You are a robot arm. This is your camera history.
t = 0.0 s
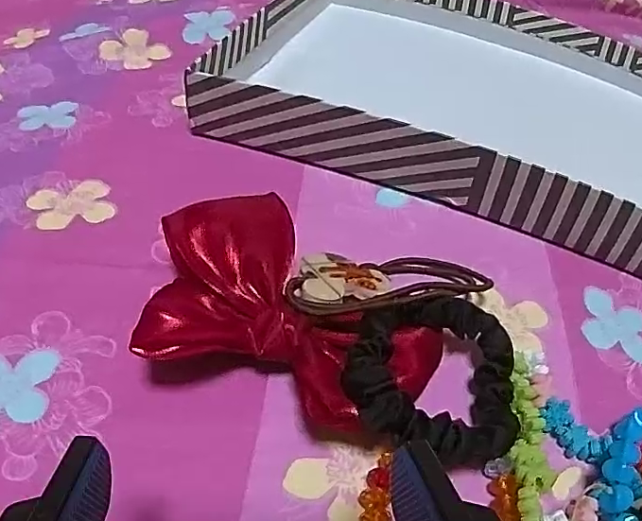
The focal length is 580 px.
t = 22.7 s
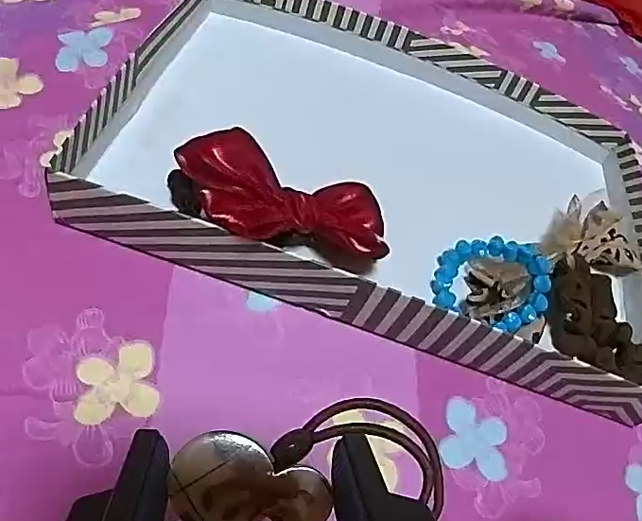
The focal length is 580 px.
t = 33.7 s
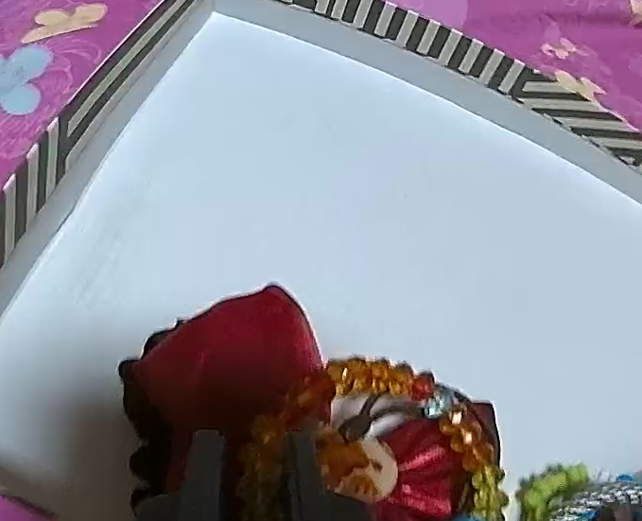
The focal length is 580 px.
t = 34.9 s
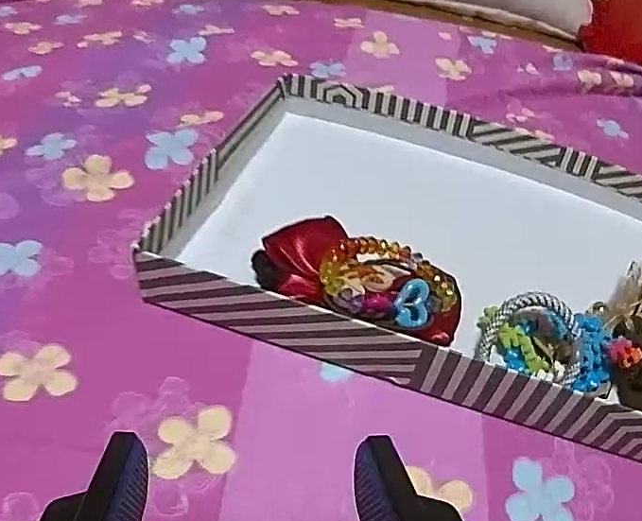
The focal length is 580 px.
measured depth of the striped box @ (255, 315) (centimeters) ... 27.6
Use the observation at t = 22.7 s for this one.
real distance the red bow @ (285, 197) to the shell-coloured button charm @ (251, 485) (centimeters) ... 17.3
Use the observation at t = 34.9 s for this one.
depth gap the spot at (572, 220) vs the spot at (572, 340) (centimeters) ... 12.6
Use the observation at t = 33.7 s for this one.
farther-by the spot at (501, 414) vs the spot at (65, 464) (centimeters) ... 4.6
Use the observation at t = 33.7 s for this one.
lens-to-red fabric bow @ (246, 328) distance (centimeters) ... 14.5
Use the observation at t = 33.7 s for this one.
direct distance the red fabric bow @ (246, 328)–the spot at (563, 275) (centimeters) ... 14.6
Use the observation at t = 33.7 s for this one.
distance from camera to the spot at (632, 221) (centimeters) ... 26.1
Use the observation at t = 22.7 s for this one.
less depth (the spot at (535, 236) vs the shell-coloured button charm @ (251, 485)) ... shell-coloured button charm @ (251, 485)
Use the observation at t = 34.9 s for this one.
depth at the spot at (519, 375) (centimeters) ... 24.3
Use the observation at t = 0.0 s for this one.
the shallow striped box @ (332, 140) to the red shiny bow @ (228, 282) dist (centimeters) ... 10.2
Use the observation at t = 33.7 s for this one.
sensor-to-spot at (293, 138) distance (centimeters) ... 22.5
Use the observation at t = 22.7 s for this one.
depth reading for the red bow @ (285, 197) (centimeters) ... 26.9
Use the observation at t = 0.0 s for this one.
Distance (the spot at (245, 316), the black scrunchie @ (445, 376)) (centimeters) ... 7.5
